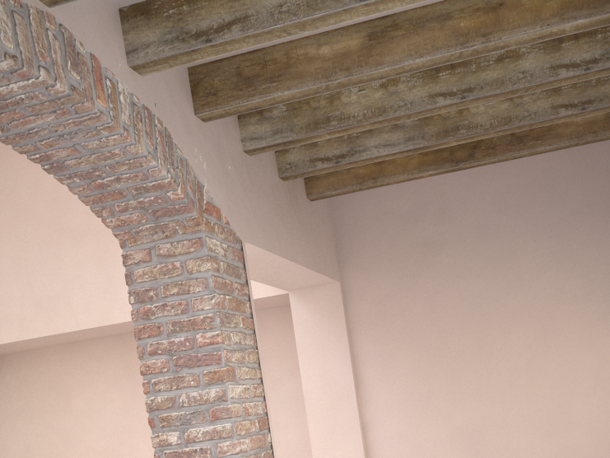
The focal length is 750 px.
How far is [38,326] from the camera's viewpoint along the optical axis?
614cm

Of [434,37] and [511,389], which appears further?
[511,389]

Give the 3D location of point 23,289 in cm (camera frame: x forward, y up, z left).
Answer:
(622, -49, 224)

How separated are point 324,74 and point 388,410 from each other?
270cm

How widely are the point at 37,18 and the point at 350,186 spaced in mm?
2665

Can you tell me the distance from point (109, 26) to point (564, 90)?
2307 mm

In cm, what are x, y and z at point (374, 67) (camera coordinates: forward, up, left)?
(324, 61, -28)

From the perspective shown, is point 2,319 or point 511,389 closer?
point 511,389

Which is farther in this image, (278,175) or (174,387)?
(278,175)

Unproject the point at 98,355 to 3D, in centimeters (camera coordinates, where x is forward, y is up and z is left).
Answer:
(671, -110, 183)

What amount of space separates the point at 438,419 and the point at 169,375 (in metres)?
2.51

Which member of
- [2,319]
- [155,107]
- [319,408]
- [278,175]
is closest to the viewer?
[155,107]

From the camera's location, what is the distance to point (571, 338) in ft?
16.2

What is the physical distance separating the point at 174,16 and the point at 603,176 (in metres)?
3.24

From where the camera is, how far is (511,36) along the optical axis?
3.10 metres

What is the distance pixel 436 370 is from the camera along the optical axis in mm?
5157

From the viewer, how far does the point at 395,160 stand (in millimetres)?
4826

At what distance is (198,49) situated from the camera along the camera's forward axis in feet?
9.47

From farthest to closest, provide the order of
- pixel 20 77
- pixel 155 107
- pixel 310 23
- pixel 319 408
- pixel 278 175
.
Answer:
pixel 319 408 → pixel 278 175 → pixel 155 107 → pixel 310 23 → pixel 20 77

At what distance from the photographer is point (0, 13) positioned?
2.28m

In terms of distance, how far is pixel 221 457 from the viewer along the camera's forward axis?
3088 mm

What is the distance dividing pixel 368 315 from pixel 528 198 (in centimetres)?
133

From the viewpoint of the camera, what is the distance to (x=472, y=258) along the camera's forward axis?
522 cm
